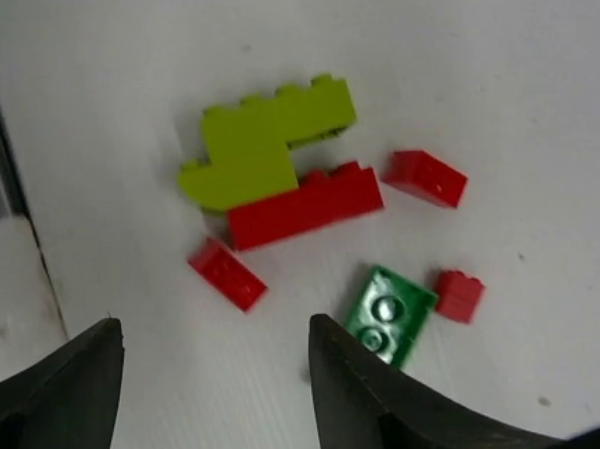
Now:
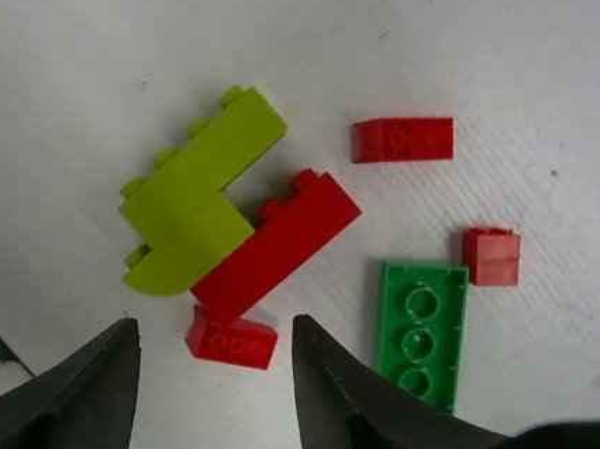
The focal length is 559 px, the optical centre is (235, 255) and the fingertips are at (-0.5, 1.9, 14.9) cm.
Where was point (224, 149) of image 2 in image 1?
[301, 114]
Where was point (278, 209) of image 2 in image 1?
[322, 178]
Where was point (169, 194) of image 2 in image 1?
[243, 129]
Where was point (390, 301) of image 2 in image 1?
[368, 298]
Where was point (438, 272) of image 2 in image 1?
[414, 290]
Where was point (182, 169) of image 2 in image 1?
[260, 115]
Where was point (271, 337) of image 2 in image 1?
[261, 287]
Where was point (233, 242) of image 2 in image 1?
[278, 187]
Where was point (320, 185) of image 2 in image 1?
[361, 175]
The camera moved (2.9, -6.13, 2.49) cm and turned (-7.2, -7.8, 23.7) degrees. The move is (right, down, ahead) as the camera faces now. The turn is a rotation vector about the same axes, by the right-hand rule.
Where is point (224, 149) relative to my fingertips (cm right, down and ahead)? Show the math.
In image 1: (301, 114)
Lens distortion: small
Corrected for the turn = (301, 114) rotated by (7.2, 7.8, -23.7) degrees = (300, 3)
Shift in y = 3 - 149 = -146 px
Pixels from centre = 3 - 255 = -252 px
Depth = (focal length · move down - pixels from centre · move ahead) / shift = (559 · (-6.13) - (-252) · 2.49) / (-146) = (-3426.67 - (-627.48)) / (-146) = -2799.19 / (-146) = 19.2 cm
Right of the camera = (x - centre x) · depth / focal length = (224 - 235) · 19.2 / 559 = -0.4 cm
Down from the camera = (y - centre y) · depth / focal length = (149 - 255) · 19.2 / 559 = -3.6 cm
Offset = (right, down, depth) - fingertips = (-0.4, -3.6, 19.2) - (-0.5, 1.9, 14.9) = (0.1, -5.5, 4.3) cm
Would closing now pinch that exact spot? no
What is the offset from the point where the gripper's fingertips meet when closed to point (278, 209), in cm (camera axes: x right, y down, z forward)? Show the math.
In image 1: (322, 178)
Lens distortion: small
Corrected for the turn = (322, 178) rotated by (7.2, 7.8, -23.7) degrees = (348, 57)
Shift in y = 57 - 209 = -152 px
Pixels from centre = 57 - 255 = -198 px
Depth = (focal length · move down - pixels from centre · move ahead) / shift = (559 · (-6.13) - (-198) · 2.49) / (-152) = (-3426.67 - (-493.02)) / (-152) = -2933.65 / (-152) = 19.3 cm
Right of the camera = (x - centre x) · depth / focal length = (278 - 235) · 19.3 / 559 = 1.5 cm
Down from the camera = (y - centre y) · depth / focal length = (209 - 255) · 19.3 / 559 = -1.6 cm
Offset = (right, down, depth) - fingertips = (1.5, -1.6, 19.3) - (-0.5, 1.9, 14.9) = (2.0, -3.5, 4.4) cm
Would closing now pinch that exact spot? no
